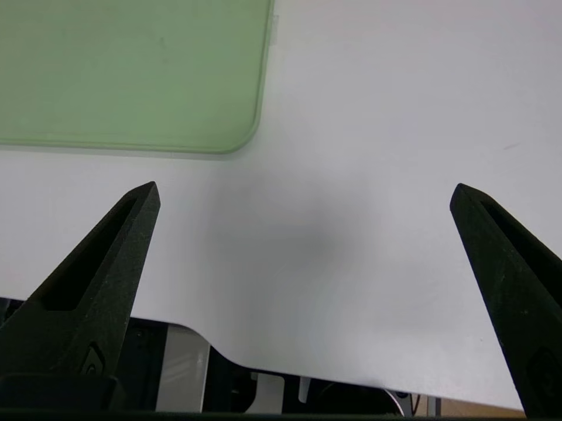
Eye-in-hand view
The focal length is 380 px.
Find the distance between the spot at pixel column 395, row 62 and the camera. 12.6 inches
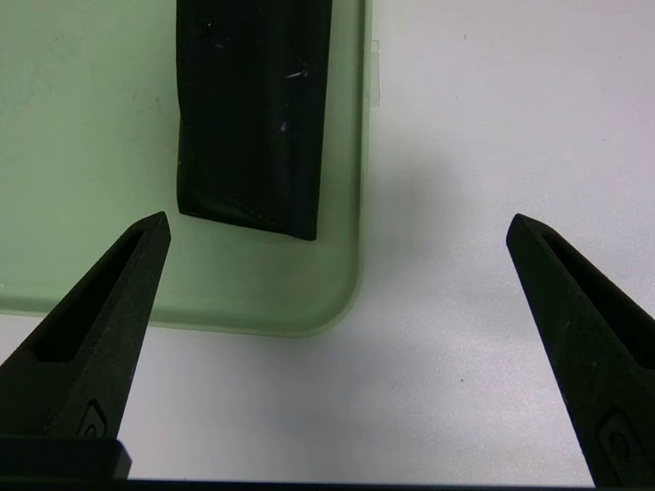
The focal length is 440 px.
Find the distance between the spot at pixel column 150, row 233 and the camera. 4.0 inches
